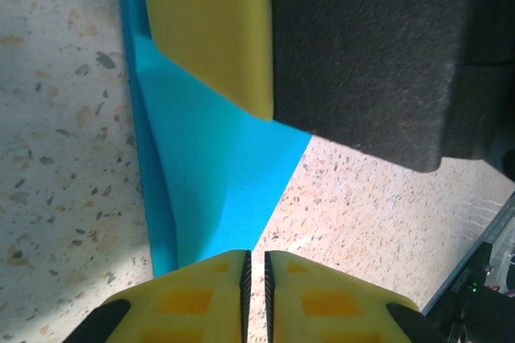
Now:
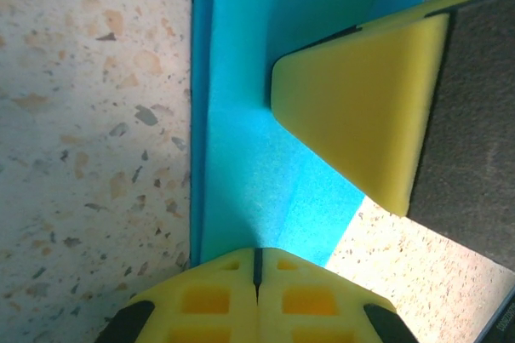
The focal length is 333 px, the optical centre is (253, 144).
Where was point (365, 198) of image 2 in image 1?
[308, 151]
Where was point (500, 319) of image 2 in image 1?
[454, 282]
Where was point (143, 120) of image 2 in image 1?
[103, 63]
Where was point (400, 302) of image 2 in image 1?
[350, 253]
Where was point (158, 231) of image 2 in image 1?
[119, 159]
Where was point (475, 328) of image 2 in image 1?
[429, 287]
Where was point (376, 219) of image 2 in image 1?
[320, 171]
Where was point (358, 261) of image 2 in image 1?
[306, 208]
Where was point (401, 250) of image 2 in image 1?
[347, 203]
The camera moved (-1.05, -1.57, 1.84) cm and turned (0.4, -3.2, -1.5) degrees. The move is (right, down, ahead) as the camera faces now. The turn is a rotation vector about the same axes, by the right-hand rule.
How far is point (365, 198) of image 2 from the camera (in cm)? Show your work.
In image 1: (308, 151)
Lens distortion: small
With the camera's turn undone = (308, 151) rotated by (-0.4, 3.2, 1.5) degrees = (327, 155)
Shift in y = 155 - 198 = -43 px
Pixels from centre = 155 - 144 = 11 px
Depth = (focal length × move down - pixels from centre × move ahead) / shift = (333 × (-1.57) - 11 × 1.84) / (-43) = (-522.81 - 20.24) / (-43) = -543.05 / (-43) = 12.6 cm
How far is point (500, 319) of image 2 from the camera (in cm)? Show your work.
In image 1: (454, 282)
Lens distortion: small
With the camera's turn undone = (454, 282) rotated by (-0.4, 3.2, 1.5) degrees = (477, 295)
Shift in y = 295 - 319 = -24 px
Pixels from centre = 295 - 144 = 151 px
Depth = (focal length × move down - pixels from centre × move ahead) / shift = (333 × (-1.57) - 151 × 1.84) / (-24) = (-522.81 - 277.84) / (-24) = -800.65 / (-24) = 33.4 cm
